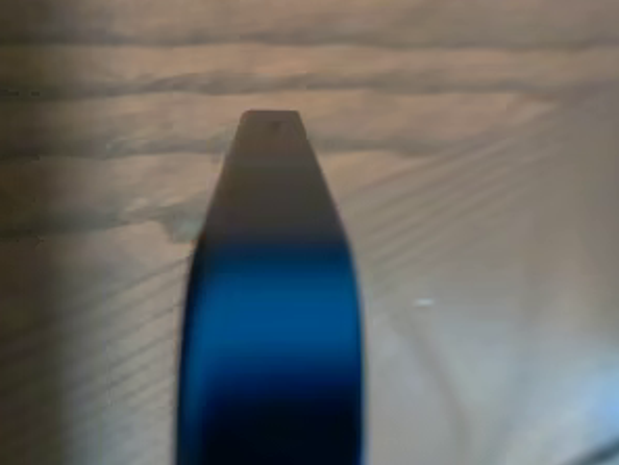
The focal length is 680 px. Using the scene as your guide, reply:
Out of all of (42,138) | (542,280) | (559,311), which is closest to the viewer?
(42,138)

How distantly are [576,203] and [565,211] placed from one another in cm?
1.1

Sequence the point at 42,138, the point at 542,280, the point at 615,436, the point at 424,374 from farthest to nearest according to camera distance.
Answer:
the point at 615,436 > the point at 542,280 > the point at 424,374 > the point at 42,138

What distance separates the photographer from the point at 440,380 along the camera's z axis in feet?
0.853

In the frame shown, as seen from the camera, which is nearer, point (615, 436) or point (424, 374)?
point (424, 374)

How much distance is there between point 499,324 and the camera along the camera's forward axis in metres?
0.292

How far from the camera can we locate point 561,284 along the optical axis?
33.8cm

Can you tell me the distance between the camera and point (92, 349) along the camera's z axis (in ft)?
0.460

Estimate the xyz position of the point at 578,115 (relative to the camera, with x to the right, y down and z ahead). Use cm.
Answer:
(12.0, -5.2, 31.9)

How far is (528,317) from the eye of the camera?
1.029 feet

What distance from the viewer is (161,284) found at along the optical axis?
152 mm

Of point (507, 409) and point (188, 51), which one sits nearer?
point (188, 51)

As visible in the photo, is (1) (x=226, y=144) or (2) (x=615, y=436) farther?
(2) (x=615, y=436)

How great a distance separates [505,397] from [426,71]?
16.0 centimetres

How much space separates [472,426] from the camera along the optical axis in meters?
0.289

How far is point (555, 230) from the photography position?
32.0 centimetres

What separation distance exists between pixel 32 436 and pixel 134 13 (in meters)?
0.089

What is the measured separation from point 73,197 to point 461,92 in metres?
0.151

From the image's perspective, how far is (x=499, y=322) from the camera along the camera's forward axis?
29.2cm

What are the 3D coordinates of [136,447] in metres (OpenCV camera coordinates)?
(-0.040, 0.050, 0.153)

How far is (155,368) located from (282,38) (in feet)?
0.282

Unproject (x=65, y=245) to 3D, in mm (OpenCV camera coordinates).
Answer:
(-49, 3, 132)
